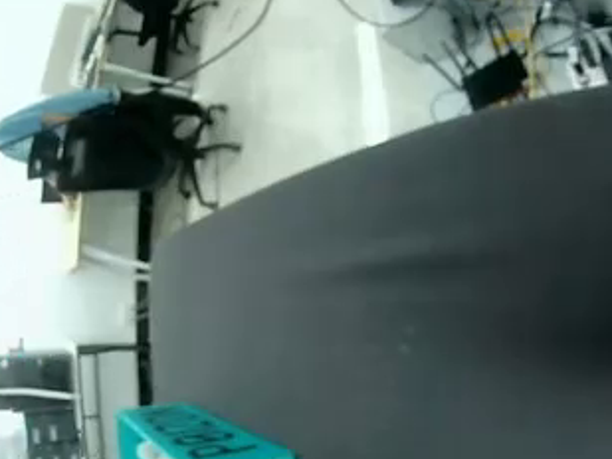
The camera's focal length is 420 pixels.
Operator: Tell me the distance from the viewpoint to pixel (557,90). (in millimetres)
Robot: I'd say 875 mm.
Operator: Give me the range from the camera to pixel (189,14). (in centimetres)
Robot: Depth: 306.1 cm.
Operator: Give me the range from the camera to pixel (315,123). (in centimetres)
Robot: Roughly 182.2 cm from the viewpoint.
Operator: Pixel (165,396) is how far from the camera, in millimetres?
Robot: The camera is 908 mm from pixel (165,396).
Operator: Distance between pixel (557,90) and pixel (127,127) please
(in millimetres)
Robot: My estimate is 1964 mm.
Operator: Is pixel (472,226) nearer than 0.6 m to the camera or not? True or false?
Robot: true
